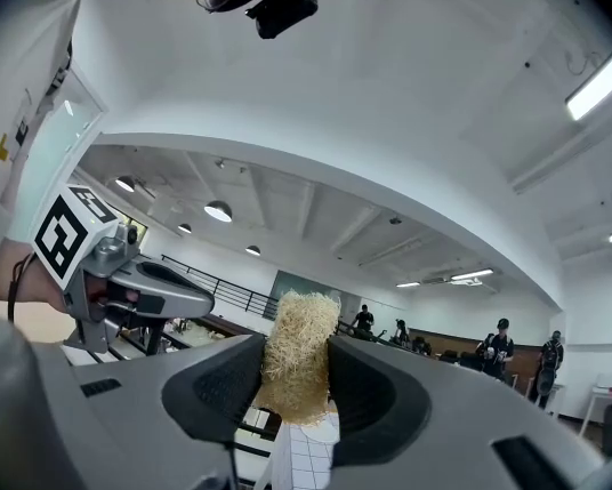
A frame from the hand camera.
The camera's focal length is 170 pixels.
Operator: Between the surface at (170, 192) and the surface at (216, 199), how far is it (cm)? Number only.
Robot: 200.8
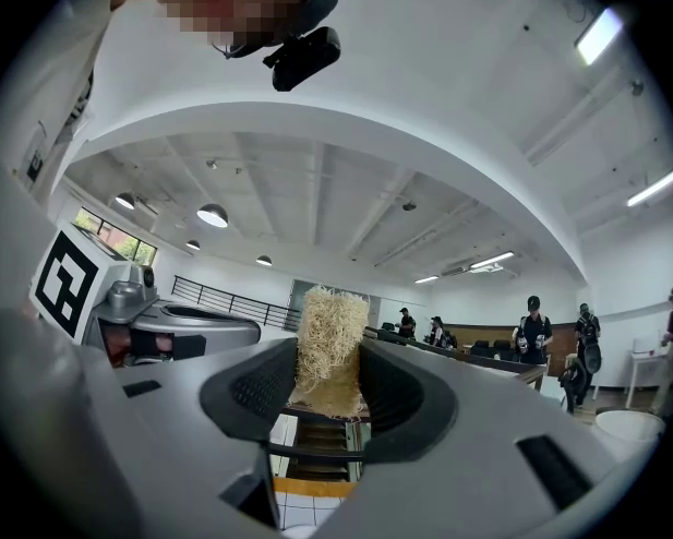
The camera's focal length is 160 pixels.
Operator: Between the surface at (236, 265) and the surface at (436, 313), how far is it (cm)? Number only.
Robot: 818.2
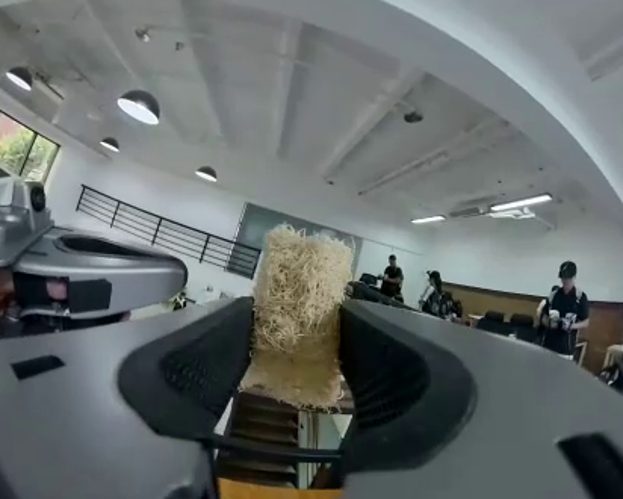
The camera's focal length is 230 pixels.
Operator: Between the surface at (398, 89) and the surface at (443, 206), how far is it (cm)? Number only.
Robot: 391.3
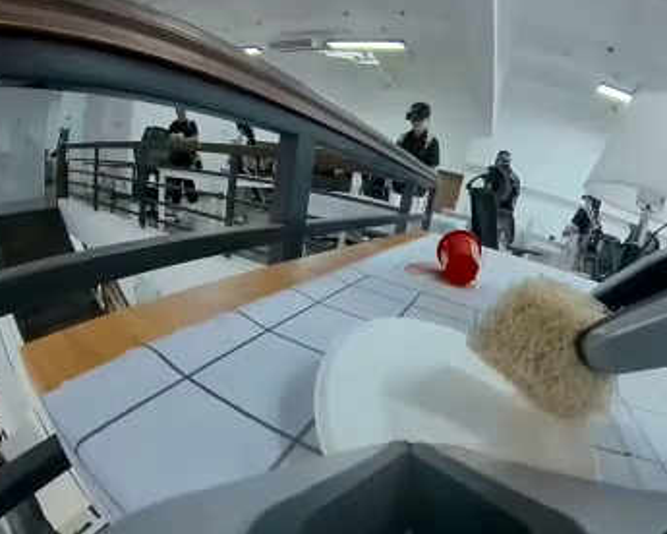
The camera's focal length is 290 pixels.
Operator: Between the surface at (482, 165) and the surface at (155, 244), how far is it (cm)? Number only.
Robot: 508.4
